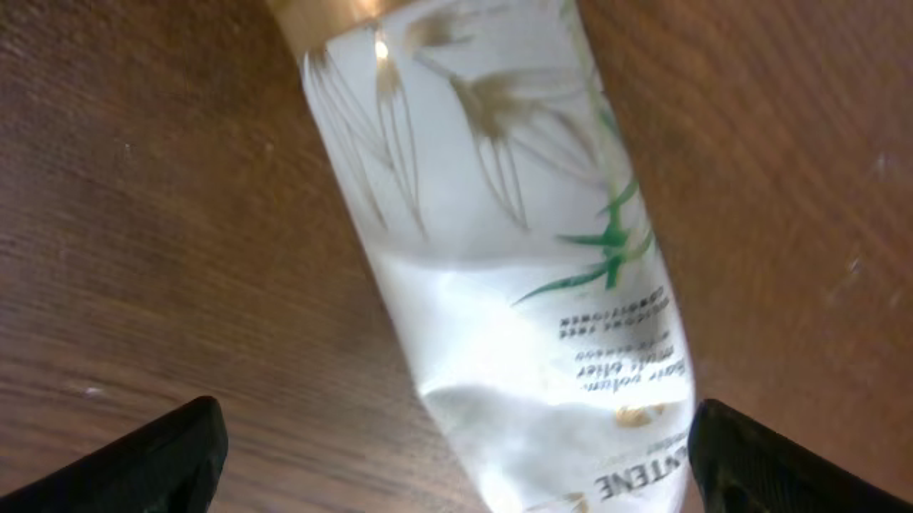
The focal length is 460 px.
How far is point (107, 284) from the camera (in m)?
0.11
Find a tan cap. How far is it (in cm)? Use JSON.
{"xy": [315, 20], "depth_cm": 10.4}
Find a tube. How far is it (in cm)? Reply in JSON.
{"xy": [464, 116], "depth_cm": 10.7}
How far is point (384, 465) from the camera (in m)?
0.14
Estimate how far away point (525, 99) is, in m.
0.11
